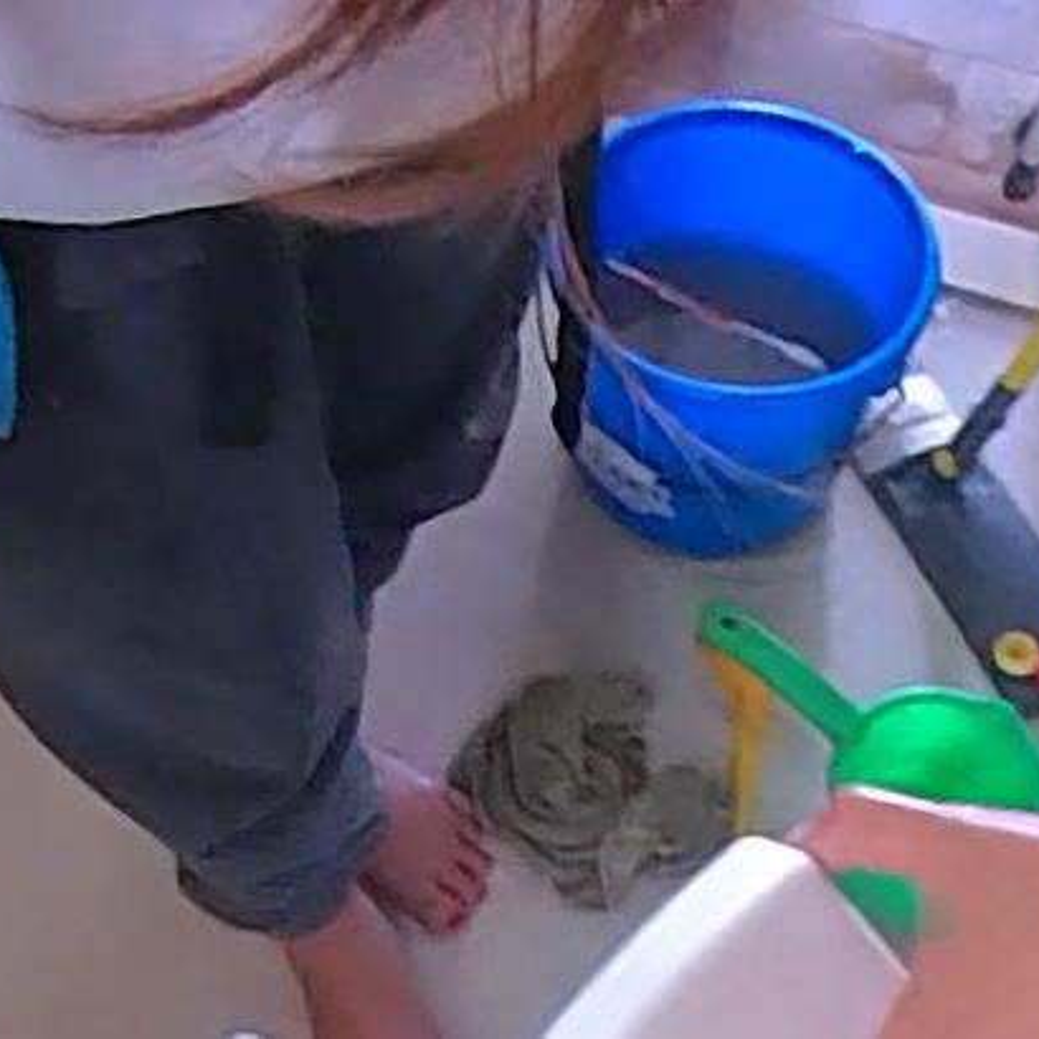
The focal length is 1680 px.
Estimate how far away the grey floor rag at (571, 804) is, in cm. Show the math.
Opposite edges: (521, 683), (681, 876)
Real size ~ 17.3 cm
Size in the image = sqrt((681 - 521)**2 + (876 - 683)**2) = 251 px
Distance from the camera = focal length * real size / size in the image = 1680 * 17.3 / 251 = 115.8 cm
